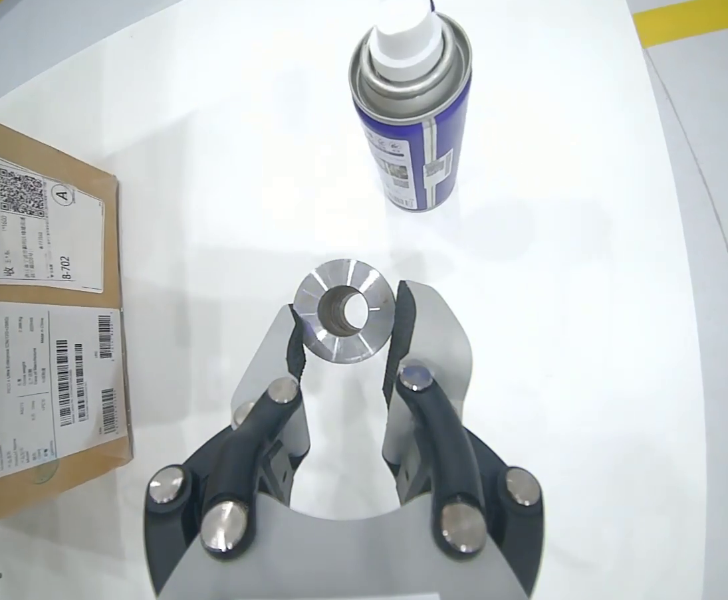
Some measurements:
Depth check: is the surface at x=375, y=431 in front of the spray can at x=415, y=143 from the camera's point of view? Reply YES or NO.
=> NO
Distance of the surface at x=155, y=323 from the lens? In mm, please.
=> 244 millimetres
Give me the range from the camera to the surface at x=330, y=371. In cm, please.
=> 21.3 centimetres
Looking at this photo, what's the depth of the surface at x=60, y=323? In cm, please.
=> 20.4 centimetres
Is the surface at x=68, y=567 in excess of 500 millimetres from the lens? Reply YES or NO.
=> NO
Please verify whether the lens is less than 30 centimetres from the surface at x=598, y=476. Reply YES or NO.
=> YES
